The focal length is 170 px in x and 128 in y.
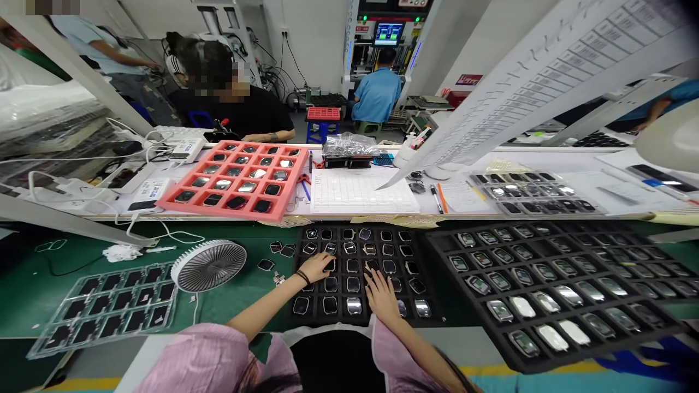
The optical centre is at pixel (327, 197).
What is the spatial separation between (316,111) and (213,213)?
2.07 meters

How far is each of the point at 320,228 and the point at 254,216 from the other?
0.30m

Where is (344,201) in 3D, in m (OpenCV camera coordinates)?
(0.048, 0.014, 0.490)

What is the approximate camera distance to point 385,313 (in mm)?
449

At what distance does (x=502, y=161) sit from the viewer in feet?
2.13

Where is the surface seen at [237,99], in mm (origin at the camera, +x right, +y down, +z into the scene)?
(-433, -628, 840)

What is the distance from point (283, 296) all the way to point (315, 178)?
404mm

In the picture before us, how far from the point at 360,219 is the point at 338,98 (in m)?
2.38

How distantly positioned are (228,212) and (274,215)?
4.69 inches

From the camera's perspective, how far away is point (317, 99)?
2168mm

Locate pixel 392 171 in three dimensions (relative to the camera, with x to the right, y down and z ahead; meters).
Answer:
(0.217, -0.115, 0.583)

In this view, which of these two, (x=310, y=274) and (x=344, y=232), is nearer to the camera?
(x=310, y=274)

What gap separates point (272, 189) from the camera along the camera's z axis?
18.97 inches

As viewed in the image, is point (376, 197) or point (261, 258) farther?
point (261, 258)

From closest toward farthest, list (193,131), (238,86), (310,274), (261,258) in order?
(310,274) < (261,258) < (238,86) < (193,131)

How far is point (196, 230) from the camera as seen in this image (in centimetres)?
70.8

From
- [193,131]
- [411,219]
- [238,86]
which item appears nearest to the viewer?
[411,219]

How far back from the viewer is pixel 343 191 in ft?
1.70

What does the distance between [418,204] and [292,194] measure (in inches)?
14.19

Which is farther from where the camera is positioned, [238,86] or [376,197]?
[238,86]

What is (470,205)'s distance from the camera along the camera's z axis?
0.50 m

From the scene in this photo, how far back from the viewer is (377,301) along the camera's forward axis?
47.7 cm

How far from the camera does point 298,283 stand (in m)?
0.42
